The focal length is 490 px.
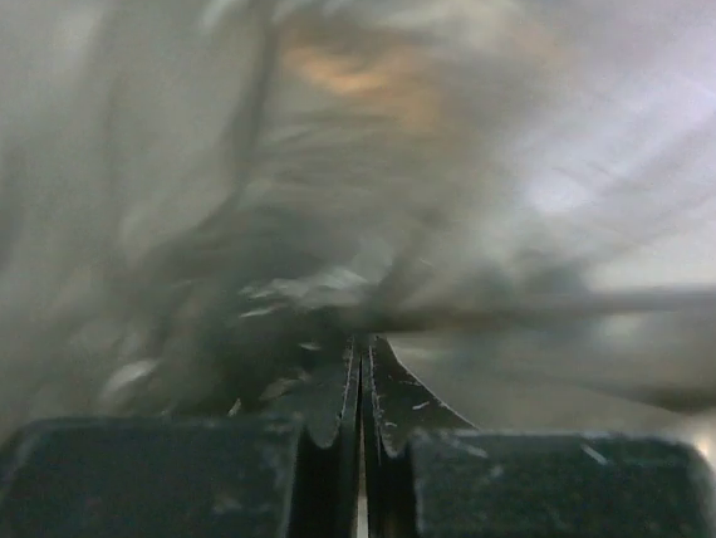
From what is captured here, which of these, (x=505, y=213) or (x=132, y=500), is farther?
(x=505, y=213)

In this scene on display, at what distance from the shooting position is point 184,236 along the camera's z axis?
0.145 meters

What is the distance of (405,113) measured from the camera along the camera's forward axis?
0.145 metres

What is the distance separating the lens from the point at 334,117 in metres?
0.145

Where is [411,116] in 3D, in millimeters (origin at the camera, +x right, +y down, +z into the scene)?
(16, -45, 145)

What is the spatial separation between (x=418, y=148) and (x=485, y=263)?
39mm

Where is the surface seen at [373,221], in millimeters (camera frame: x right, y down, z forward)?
(5, -14, 144)

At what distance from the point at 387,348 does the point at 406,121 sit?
0.069 meters

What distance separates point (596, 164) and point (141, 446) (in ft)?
0.472

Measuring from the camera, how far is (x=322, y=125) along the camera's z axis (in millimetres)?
145

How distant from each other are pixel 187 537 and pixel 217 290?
12.2 cm

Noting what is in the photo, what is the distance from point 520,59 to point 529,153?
0.028 meters

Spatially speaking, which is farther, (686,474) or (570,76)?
(570,76)

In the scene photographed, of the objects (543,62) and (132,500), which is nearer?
(132,500)

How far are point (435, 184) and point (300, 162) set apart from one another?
4.0cm

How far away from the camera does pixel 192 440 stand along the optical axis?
3.3cm

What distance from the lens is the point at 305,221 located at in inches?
5.72

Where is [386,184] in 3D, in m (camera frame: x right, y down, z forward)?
(0.008, -0.025, 0.145)

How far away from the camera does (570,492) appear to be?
0.101 ft

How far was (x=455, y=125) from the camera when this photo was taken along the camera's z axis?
0.145 m

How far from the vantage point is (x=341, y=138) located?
14.5cm
